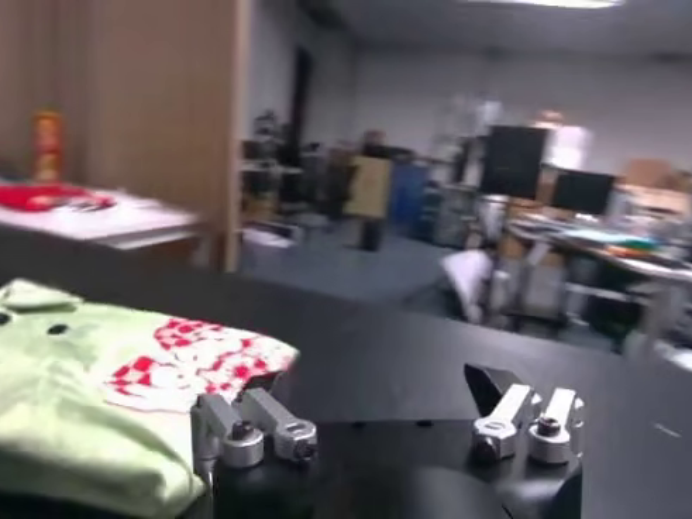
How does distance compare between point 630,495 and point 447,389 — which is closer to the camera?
point 630,495

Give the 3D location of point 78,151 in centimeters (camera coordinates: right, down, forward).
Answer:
(-83.6, -33.6, 146.9)

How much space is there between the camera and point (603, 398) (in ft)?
1.328

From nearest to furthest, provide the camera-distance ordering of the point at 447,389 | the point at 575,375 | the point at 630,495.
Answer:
the point at 630,495, the point at 447,389, the point at 575,375

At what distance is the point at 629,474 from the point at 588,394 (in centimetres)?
11.2

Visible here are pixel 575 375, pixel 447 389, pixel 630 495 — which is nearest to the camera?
pixel 630 495

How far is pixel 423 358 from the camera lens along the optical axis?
41.9 centimetres

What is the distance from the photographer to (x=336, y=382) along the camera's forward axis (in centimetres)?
35.1

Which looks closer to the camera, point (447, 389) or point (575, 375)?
point (447, 389)

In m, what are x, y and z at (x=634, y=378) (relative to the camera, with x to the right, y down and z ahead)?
(0.294, 0.121, 0.459)

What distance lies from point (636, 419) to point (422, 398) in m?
0.189

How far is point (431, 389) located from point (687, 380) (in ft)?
1.040

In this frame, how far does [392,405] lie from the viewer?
0.336m

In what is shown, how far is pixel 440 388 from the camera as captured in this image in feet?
1.219

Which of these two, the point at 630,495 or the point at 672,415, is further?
the point at 672,415

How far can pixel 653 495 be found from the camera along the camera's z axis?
285 millimetres

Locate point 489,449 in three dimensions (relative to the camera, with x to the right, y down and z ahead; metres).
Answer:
(0.045, 0.059, 0.143)

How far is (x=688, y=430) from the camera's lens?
37.5cm

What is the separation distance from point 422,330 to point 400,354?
0.228 ft

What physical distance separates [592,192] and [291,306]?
1.865 meters

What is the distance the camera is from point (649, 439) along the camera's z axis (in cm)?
35.1

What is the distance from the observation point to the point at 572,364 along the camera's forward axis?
0.466 metres

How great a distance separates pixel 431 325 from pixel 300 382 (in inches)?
8.16
